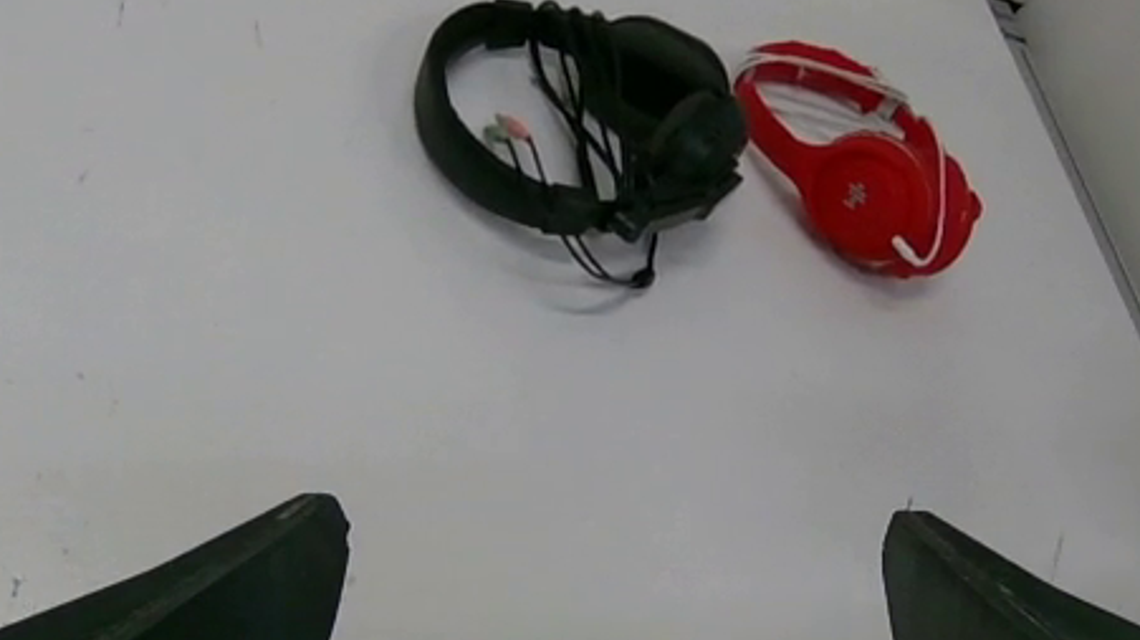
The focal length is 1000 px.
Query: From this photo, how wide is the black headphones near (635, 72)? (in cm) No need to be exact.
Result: 18 cm
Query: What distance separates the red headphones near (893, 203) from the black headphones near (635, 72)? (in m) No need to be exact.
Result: 0.19 m
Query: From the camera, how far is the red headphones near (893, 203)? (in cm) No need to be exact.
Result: 64 cm
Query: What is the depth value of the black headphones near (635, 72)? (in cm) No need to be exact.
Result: 58 cm
